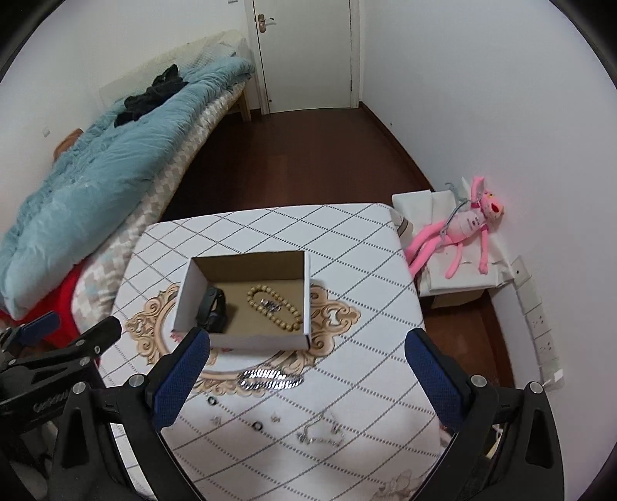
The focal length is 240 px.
1. The spot at <449, 293> and the spot at <238, 270>: which one is nearer to the camera?
the spot at <238, 270>
2. 400 centimetres: is the spot at <371, 95> farther than that from the camera?
no
3. I'd like the distance from the camera to the spot at <144, 173>.
roughly 50.3 centimetres
4. Guess how far the spot at <365, 273> is from the lens.
roughly 37.5 centimetres
5. Please tell me the depth of the spot at <131, 108> as seen from the camera.
roughly 93.2 centimetres
6. What is the depth value of the spot at <473, 278>?
roughly 61.1 centimetres
